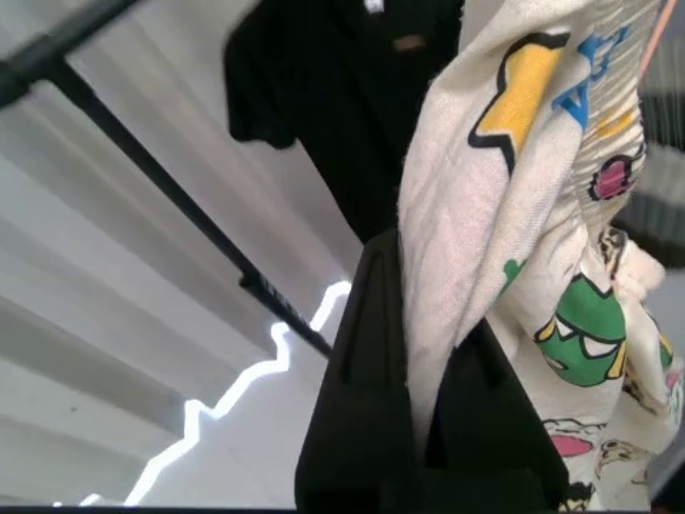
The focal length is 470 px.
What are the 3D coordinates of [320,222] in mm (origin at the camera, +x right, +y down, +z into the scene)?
(-65, -105, 1394)

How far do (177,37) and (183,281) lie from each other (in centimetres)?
61.6

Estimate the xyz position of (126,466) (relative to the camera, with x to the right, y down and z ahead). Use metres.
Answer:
(-0.690, 0.670, 1.489)

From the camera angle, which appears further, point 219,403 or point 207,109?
point 219,403

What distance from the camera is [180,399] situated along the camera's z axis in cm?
147.1

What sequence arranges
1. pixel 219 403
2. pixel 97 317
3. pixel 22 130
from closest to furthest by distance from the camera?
pixel 22 130 < pixel 97 317 < pixel 219 403

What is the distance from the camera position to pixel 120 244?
111.2 cm

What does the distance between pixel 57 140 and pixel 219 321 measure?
0.663m

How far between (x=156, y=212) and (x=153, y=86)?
0.990ft

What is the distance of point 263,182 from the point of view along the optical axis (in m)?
1.226

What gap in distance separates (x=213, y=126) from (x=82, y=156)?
279 mm

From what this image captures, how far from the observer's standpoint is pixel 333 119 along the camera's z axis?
0.720m

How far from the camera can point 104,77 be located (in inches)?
36.19

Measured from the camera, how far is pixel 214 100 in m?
1.040

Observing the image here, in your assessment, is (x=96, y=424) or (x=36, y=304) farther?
(x=96, y=424)

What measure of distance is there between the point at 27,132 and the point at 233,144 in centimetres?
41.0

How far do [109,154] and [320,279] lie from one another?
0.744 m

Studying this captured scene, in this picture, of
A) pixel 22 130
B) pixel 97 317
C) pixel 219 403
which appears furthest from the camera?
pixel 219 403

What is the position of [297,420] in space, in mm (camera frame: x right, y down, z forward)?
(-131, 482, 1361)

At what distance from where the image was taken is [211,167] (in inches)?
44.89

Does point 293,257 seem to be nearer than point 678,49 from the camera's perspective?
No

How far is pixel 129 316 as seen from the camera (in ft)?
4.062

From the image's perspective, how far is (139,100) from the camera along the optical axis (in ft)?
3.187
